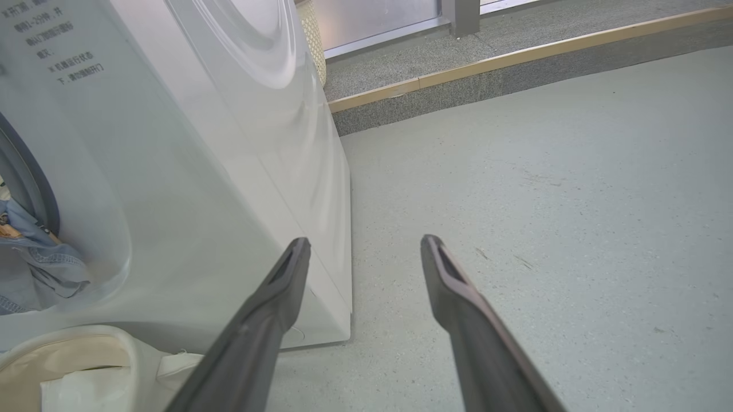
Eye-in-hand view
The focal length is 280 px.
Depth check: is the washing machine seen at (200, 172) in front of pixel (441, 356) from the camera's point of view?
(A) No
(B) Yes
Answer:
(B) Yes
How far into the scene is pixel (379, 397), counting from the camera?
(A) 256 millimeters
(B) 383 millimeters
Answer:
(B) 383 millimeters
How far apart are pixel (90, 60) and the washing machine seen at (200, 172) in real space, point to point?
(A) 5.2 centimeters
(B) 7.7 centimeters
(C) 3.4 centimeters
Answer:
(B) 7.7 centimeters
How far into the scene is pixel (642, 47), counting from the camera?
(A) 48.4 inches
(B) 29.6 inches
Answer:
(B) 29.6 inches
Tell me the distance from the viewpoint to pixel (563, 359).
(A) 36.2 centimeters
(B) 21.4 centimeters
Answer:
(A) 36.2 centimeters
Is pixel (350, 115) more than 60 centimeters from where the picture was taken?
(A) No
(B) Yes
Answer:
(B) Yes
